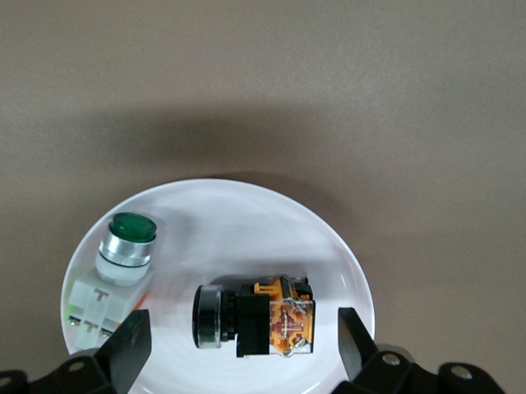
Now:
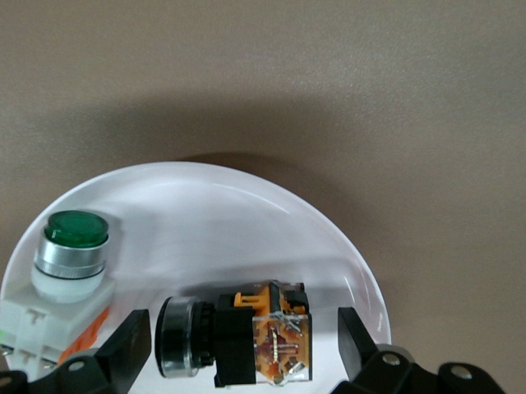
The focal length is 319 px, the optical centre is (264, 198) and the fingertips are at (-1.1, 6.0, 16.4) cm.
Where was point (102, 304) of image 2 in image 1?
[144, 289]
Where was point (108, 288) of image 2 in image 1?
[149, 276]
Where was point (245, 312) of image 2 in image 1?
[263, 298]
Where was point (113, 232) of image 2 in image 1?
[158, 231]
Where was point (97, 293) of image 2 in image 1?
[143, 279]
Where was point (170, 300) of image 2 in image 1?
[202, 287]
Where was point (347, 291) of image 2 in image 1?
[340, 278]
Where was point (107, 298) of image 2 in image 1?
[147, 284]
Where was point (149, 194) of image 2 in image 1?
[189, 203]
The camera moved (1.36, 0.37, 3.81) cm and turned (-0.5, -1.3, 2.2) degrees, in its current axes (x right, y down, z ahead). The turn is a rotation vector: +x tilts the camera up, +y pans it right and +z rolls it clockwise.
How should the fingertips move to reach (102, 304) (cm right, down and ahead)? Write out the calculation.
In image 1: (144, 289)
Lens distortion: small
Without the rotation = (144, 289) rotated by (0.5, 1.3, -2.2) degrees = (156, 290)
Parallax in x = 156 - 102 = 54 px
Pixels from centre = 156 - 264 = -108 px
Depth = (focal length · move right - pixels from centre · move ahead) / parallax = (319 · 1.36 - (-108) · 3.81) / 54 = (433.84 - (-411.48)) / 54 = 845.32 / 54 = 15.7 cm
Right of the camera = (x - centre x) · depth / focal length = (102 - 264) · 15.7 / 319 = -8.0 cm
Down from the camera = (y - centre y) · depth / focal length = (304 - 198) · 15.7 / 319 = 5.2 cm
Offset = (right, down, depth) - fingertips = (-8.0, 5.2, 15.7) - (-1.1, 6.0, 16.4) = (-6.9, -0.8, -0.7) cm
Would closing now pinch that exact spot? no
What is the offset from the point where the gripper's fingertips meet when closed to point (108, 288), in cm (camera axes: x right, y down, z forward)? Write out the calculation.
In image 1: (149, 276)
Lens distortion: small
Without the rotation = (149, 276) rotated by (0.5, 1.3, -2.2) degrees = (160, 277)
Parallax in x = 160 - 108 = 52 px
Pixels from centre = 160 - 264 = -104 px
Depth = (focal length · move right - pixels from centre · move ahead) / parallax = (319 · 1.36 - (-104) · 3.81) / 52 = (433.84 - (-396.24)) / 52 = 830.08 / 52 = 16.0 cm
Right of the camera = (x - centre x) · depth / focal length = (108 - 264) · 16.0 / 319 = -7.8 cm
Down from the camera = (y - centre y) · depth / focal length = (288 - 198) · 16.0 / 319 = 4.5 cm
Offset = (right, down, depth) - fingertips = (-7.8, 4.5, 16.0) - (-1.1, 6.0, 16.4) = (-6.7, -1.5, -0.4) cm
Would closing now pinch that exact spot? no
